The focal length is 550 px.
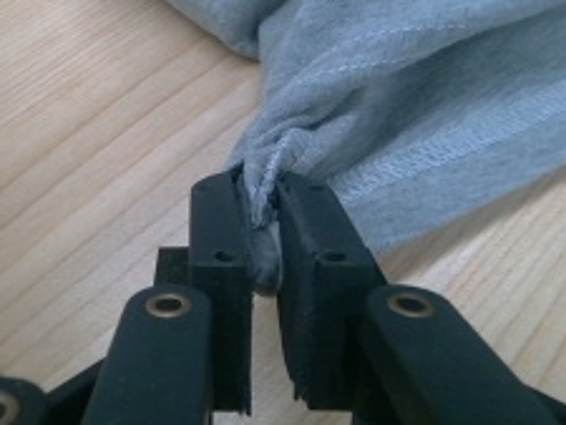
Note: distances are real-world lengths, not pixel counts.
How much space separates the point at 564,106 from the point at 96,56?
0.13 metres

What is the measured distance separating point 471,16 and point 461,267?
6.0 centimetres

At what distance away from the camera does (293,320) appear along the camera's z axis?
0.09 meters

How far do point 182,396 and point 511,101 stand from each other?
0.358 feet

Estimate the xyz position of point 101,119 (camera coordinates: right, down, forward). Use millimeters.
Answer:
(-54, -28, 156)

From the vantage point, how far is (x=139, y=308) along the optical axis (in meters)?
0.07

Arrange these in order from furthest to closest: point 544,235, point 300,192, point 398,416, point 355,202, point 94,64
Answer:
1. point 94,64
2. point 544,235
3. point 355,202
4. point 300,192
5. point 398,416

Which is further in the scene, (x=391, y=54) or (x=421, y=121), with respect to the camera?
(x=421, y=121)

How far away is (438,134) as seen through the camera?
13.0cm

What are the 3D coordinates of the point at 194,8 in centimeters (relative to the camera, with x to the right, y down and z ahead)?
(-2.6, -6.0, 15.7)

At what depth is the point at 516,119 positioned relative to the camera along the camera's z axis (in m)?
0.13

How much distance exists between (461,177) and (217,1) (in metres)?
0.08

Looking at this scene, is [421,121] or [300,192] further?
[421,121]

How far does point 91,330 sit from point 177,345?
79mm

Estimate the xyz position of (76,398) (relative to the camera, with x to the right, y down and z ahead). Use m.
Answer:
(-0.026, 0.024, 0.067)

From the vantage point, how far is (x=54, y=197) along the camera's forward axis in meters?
0.15

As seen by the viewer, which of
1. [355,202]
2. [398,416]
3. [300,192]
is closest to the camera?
[398,416]

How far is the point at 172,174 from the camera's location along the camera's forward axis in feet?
0.49

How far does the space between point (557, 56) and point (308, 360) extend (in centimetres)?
10.0

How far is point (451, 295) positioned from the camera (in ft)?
0.44

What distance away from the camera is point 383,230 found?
12.2 centimetres

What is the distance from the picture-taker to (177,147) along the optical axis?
152mm

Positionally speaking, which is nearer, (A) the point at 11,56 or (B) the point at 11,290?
(B) the point at 11,290
